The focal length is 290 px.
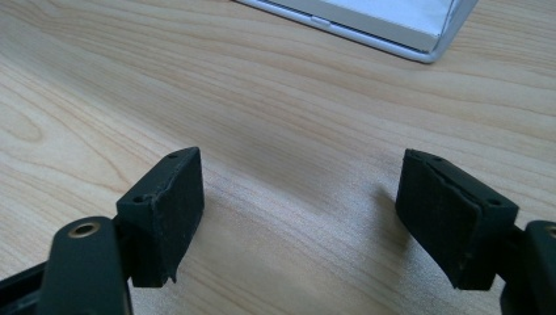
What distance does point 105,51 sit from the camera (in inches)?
5.58

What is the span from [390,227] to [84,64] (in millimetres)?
156

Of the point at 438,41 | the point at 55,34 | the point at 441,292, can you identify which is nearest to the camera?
the point at 441,292

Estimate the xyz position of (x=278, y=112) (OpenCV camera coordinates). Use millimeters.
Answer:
(1, -20, 125)

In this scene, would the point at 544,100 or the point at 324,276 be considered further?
the point at 544,100

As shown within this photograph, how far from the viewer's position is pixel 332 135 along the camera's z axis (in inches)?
4.70

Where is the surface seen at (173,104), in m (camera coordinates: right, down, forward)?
(-0.046, -0.024, 0.127)

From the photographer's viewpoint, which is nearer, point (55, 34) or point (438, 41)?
point (438, 41)

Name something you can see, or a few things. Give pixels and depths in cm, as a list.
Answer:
- table (262, 97): 12.8 cm

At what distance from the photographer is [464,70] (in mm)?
136

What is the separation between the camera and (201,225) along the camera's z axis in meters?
0.10

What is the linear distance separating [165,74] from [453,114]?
0.434 feet

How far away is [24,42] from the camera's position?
14.5 cm

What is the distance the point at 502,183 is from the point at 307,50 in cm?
10.1

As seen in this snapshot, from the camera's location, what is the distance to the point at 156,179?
0.235 feet

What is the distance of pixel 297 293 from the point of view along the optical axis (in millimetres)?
92

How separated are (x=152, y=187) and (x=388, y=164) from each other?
0.285 ft

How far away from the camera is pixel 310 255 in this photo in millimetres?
97
